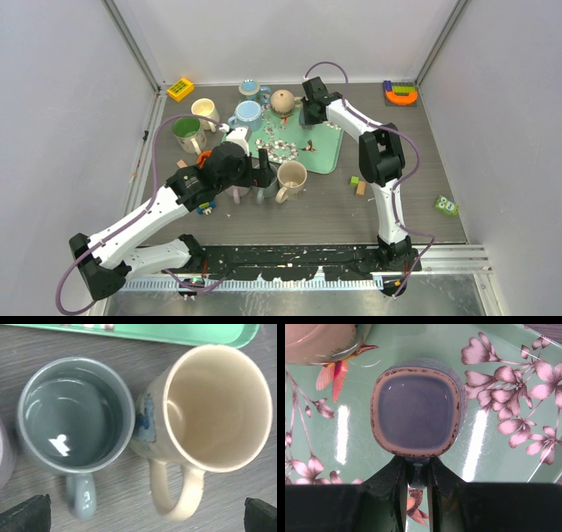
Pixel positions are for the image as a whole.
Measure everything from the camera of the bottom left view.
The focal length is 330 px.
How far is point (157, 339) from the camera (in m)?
0.351
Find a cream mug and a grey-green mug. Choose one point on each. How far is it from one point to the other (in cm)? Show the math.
Cream mug: pixel (218, 408), depth: about 30.6 cm
Grey-green mug: pixel (75, 422), depth: about 33.5 cm
Difference in the image plane: about 14.0 cm
Depth difference = 33.5 - 30.6 = 2.9 cm
Distance = sqrt(difference in the image plane^2 + depth difference^2) = sqrt(14.0^2 + 2.9^2) = 14.3 cm
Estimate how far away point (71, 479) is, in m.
0.276
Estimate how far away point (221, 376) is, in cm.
27.1
